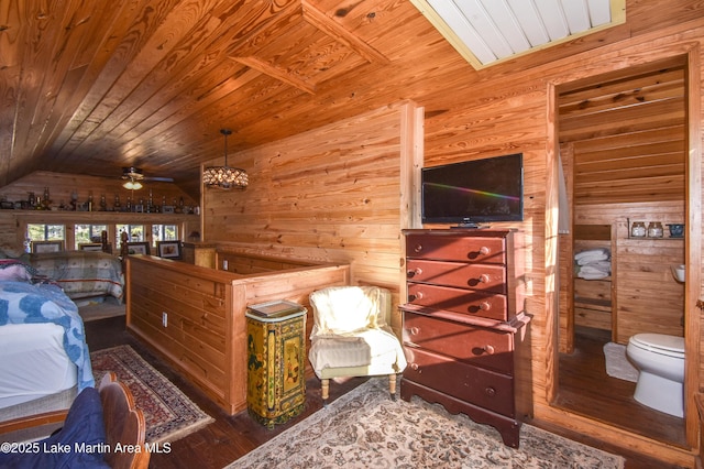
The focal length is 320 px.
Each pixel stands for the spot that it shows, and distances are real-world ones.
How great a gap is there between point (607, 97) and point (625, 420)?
235 cm

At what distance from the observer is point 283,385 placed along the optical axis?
2.21 metres

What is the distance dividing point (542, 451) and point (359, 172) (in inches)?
102

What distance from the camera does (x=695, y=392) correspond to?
5.78ft

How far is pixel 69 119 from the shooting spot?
10.2 feet

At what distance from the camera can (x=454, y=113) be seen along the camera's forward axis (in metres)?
2.69

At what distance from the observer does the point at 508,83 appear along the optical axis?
7.83 feet

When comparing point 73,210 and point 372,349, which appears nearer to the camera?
point 372,349

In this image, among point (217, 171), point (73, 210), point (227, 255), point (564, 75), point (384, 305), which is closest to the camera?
point (564, 75)

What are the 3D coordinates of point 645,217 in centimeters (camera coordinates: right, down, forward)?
(327, -19, 353)

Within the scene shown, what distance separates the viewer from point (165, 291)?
3225 mm

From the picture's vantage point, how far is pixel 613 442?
6.55ft

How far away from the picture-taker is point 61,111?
272cm

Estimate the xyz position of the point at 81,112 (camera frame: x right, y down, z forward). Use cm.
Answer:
(-253, -114, 296)

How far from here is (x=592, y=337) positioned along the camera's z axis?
383cm

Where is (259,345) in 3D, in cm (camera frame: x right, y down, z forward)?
(-64, 76, 217)

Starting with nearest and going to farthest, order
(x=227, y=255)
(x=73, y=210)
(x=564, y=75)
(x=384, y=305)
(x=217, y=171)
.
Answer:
(x=564, y=75), (x=384, y=305), (x=217, y=171), (x=227, y=255), (x=73, y=210)

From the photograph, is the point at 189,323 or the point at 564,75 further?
the point at 189,323

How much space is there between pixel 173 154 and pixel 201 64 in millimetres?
3201

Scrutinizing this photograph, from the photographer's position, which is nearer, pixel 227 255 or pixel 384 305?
pixel 384 305

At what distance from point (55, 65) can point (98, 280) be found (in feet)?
15.0

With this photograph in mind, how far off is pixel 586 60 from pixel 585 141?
1279 mm

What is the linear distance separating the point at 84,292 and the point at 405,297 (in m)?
5.36
